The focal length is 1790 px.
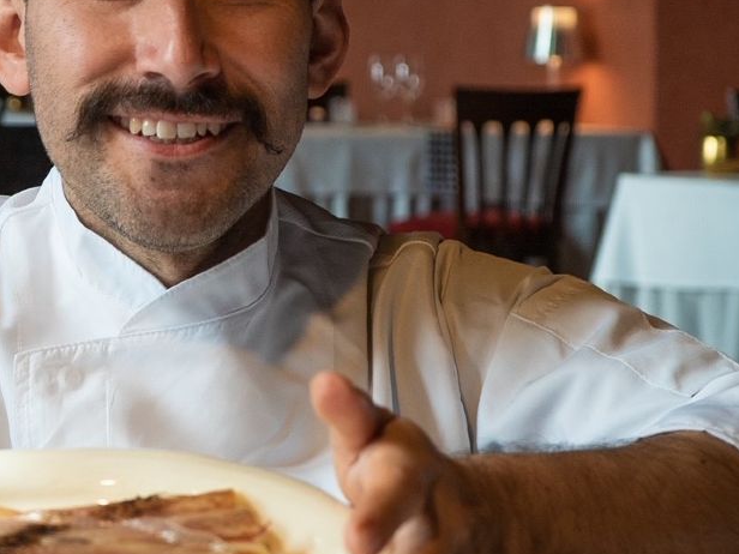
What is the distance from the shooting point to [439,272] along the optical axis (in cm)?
131

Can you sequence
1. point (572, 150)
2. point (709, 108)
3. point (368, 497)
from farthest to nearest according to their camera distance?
point (709, 108)
point (572, 150)
point (368, 497)

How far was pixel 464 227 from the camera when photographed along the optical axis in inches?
213

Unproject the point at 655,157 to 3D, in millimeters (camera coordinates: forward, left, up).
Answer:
(6328, -970, 414)

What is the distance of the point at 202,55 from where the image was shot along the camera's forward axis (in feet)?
3.74

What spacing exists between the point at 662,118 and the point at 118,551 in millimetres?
6829

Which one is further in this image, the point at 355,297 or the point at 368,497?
the point at 355,297

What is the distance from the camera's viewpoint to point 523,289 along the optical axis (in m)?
1.28

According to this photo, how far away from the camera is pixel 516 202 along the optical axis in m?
6.33

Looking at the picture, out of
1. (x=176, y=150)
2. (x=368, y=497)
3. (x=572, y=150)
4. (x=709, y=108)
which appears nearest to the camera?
(x=368, y=497)

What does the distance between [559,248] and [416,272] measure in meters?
4.64

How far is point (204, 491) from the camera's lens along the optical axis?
88cm

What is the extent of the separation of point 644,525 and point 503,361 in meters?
0.33

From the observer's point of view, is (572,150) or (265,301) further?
(572,150)

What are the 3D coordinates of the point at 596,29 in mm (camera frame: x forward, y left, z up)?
(7697, -949, 1046)

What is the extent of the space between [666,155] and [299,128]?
628 cm

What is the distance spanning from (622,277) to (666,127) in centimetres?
349

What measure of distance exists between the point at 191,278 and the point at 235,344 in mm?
55

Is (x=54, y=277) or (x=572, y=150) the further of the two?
(x=572, y=150)

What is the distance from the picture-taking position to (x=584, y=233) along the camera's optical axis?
6.30 m

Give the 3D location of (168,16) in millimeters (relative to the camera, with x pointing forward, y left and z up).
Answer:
(1144, 128, 168)

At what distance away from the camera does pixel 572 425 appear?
1225 millimetres

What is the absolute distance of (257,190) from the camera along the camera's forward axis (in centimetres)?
119
